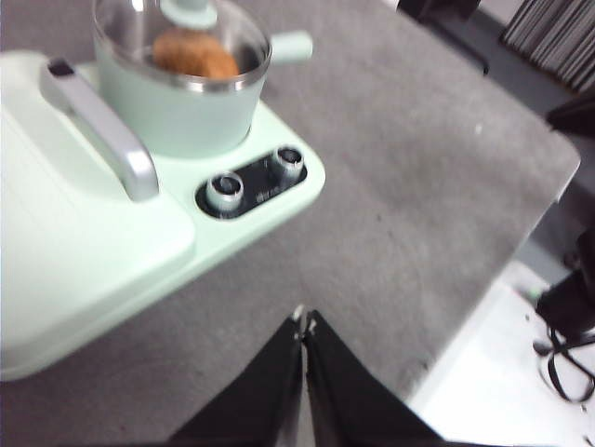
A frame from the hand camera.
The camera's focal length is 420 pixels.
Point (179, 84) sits 34.4 cm from the camera.
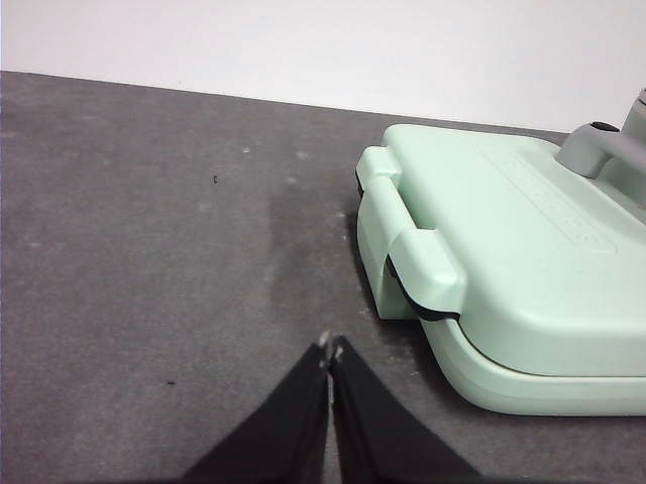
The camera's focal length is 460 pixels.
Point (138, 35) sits 61.4 cm from the camera.
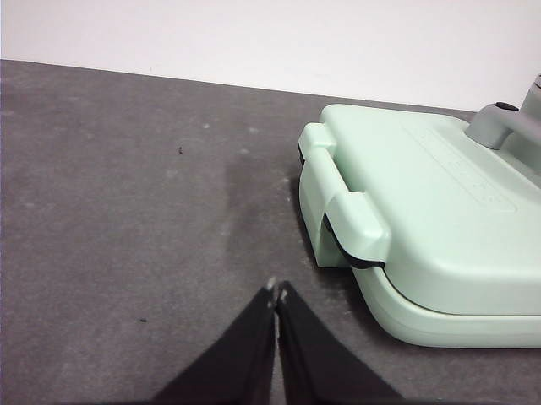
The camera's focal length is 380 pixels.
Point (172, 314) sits 25.2 cm from the camera.
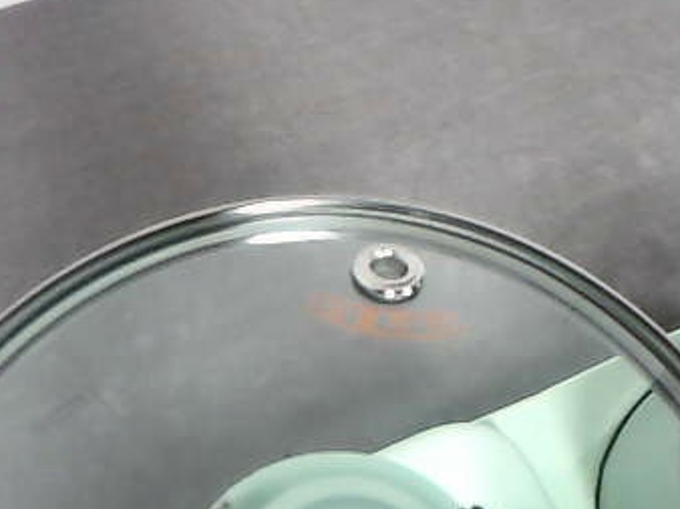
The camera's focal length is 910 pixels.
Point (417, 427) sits 40.8 cm from the camera.
